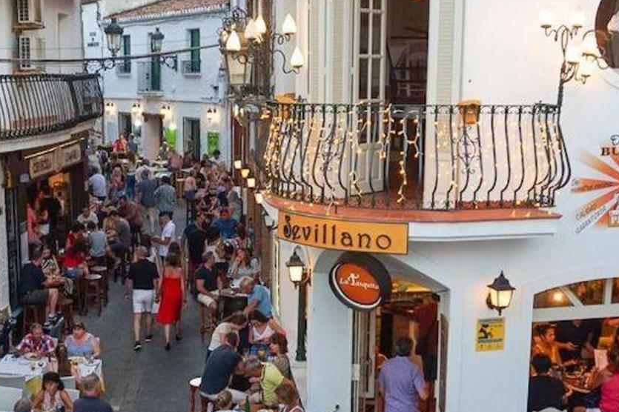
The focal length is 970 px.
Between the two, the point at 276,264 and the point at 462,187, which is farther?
the point at 276,264

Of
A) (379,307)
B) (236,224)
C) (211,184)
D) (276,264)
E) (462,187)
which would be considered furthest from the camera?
(211,184)

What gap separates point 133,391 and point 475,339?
7699 millimetres

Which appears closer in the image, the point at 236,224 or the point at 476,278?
the point at 476,278

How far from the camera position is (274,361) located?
12.5m

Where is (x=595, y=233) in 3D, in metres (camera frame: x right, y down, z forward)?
(3.05, 0.31, 10.69)

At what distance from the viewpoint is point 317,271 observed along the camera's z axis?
36.2 ft

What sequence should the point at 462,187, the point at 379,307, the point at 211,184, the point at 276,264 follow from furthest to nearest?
the point at 211,184 → the point at 276,264 → the point at 379,307 → the point at 462,187

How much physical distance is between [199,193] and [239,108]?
22.8ft

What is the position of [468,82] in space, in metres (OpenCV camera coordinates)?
(1.59, -1.24, 10.11)

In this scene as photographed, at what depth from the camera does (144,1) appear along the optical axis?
47984mm

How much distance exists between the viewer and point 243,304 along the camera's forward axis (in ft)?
60.1

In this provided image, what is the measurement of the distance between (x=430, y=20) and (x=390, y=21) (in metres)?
4.03

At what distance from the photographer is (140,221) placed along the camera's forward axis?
2597cm

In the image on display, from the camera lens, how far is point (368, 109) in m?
10.2

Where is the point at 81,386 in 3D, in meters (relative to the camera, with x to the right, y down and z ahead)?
(-2.63, 2.09, 10.88)

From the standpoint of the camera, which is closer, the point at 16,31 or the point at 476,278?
the point at 476,278

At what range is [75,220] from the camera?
86.2 ft

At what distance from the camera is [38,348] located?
14.4 meters

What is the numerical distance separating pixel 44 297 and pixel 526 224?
10543 mm

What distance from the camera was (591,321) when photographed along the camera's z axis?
12.1 m

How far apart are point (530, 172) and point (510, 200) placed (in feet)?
1.18

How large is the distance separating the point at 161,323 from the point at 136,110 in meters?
29.2
